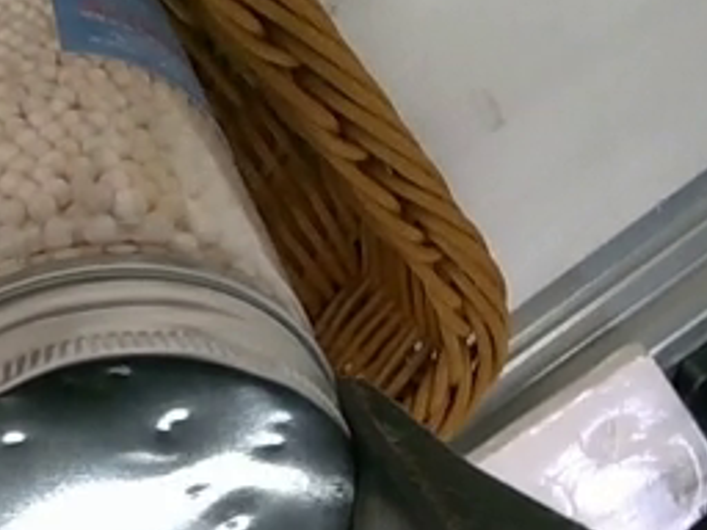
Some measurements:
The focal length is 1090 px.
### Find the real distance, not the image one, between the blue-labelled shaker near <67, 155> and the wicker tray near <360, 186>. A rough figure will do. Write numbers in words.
Nine centimetres.

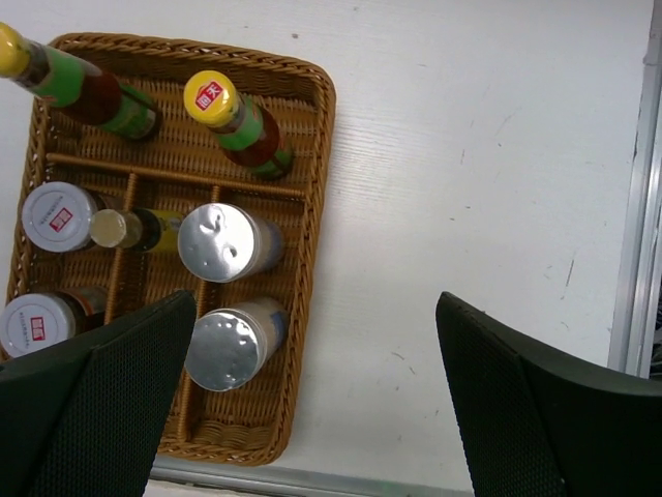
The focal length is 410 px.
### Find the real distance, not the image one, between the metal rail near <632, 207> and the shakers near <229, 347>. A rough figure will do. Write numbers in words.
Forty-five centimetres.

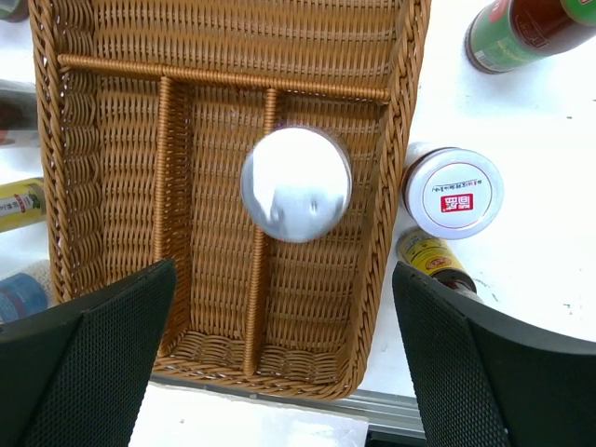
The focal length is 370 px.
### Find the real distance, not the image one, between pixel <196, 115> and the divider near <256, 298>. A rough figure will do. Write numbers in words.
Eighteen centimetres.

